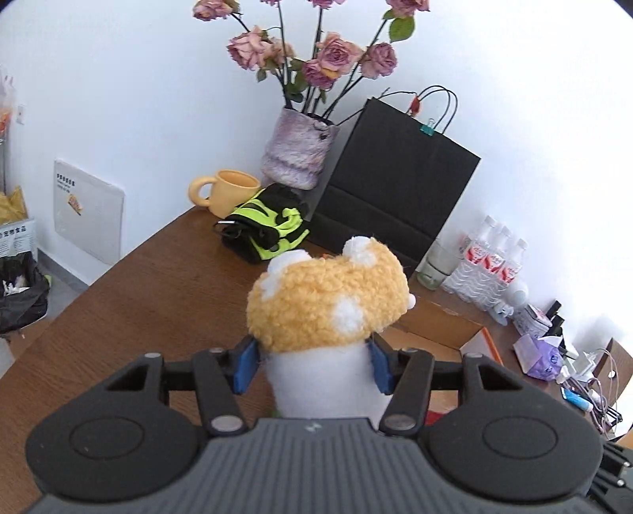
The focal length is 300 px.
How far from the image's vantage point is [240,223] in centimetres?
46.6

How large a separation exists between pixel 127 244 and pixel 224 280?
681 millimetres

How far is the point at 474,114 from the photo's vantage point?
54.7cm

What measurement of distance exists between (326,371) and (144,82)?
0.873 metres

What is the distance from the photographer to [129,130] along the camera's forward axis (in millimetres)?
673

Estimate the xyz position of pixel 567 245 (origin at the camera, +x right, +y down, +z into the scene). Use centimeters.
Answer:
(75.5, -6.0, 64.1)

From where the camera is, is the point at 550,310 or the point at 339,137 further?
the point at 550,310

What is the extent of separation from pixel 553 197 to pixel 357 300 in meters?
0.802

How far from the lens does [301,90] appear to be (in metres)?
0.487

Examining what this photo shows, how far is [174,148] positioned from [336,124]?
43.6 cm

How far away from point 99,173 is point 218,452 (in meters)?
1.039

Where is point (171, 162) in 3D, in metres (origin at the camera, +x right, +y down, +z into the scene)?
(-0.394, -0.283, 0.709)

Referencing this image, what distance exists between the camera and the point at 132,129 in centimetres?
67.2

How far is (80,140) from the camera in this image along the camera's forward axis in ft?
2.289

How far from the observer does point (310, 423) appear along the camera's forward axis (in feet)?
0.198

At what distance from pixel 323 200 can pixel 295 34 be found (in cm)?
39.9

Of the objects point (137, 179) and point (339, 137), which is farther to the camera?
point (137, 179)

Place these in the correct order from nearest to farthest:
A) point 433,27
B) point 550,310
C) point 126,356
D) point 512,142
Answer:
point 126,356, point 433,27, point 512,142, point 550,310

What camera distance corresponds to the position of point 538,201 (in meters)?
0.606

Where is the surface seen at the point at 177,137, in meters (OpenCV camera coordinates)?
(-0.366, -0.341, 0.673)

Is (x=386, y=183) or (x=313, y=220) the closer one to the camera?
(x=386, y=183)

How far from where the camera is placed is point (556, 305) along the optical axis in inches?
28.07

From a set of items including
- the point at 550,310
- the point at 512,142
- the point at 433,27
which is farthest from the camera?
the point at 550,310
